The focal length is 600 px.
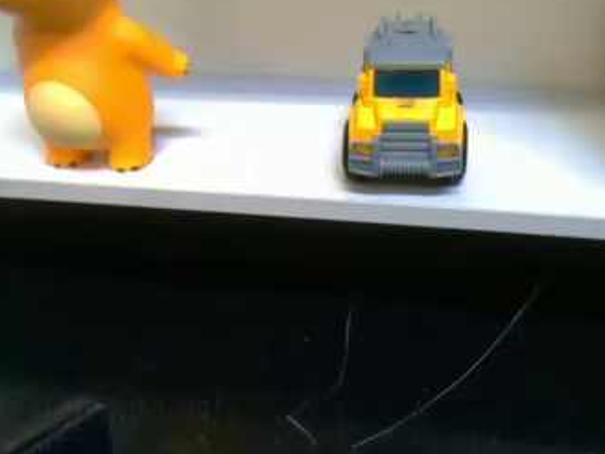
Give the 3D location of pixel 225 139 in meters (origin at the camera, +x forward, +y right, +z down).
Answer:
(0.381, -0.046, -0.054)

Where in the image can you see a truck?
[406, 104]

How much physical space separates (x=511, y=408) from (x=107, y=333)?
237 millimetres

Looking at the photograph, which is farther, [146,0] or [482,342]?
[146,0]

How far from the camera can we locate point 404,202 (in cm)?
29.4

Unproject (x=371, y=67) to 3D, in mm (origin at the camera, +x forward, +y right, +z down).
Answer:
(289, 34, -76)

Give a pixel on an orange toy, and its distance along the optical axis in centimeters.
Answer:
[74,39], 30.9 centimeters

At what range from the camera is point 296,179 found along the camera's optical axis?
1.058 feet

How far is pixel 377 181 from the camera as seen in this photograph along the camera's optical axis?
31.1cm

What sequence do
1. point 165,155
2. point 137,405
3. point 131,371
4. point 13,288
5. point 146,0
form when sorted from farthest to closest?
point 146,0 → point 13,288 → point 165,155 → point 131,371 → point 137,405

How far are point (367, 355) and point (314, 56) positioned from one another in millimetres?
248

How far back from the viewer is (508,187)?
0.989 feet

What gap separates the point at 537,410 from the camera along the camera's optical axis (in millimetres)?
286

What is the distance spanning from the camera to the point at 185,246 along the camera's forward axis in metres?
0.45

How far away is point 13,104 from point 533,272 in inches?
15.55

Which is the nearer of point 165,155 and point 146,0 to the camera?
point 165,155

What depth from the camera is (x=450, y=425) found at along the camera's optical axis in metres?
0.28

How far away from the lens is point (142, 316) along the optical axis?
0.38 m

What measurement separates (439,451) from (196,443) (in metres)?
0.12
